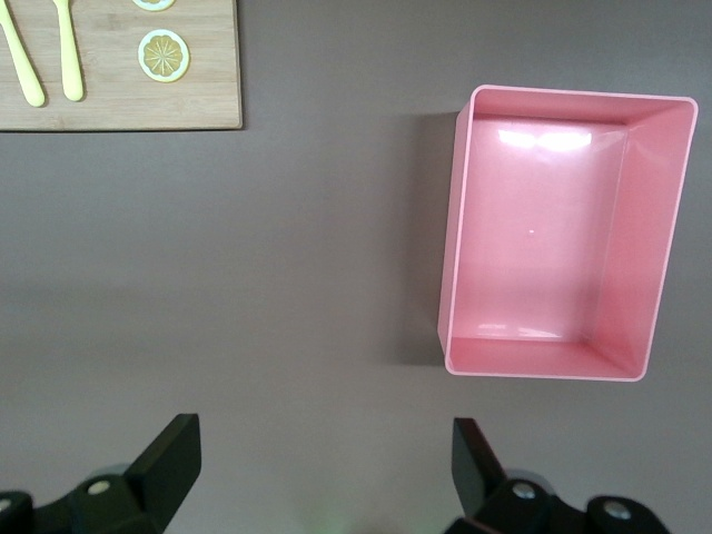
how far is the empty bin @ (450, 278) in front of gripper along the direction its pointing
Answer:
That'd be 36.3 cm.
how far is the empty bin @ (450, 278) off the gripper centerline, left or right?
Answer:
12.5 cm right.
